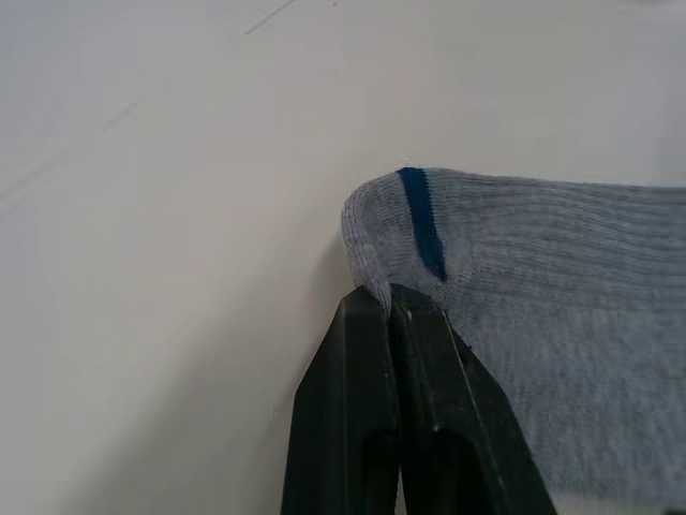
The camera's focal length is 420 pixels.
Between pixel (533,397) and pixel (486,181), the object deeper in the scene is pixel (486,181).
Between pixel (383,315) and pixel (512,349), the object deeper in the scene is pixel (512,349).
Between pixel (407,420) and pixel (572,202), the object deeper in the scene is pixel (572,202).
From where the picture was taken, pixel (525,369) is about 9.4 cm away.
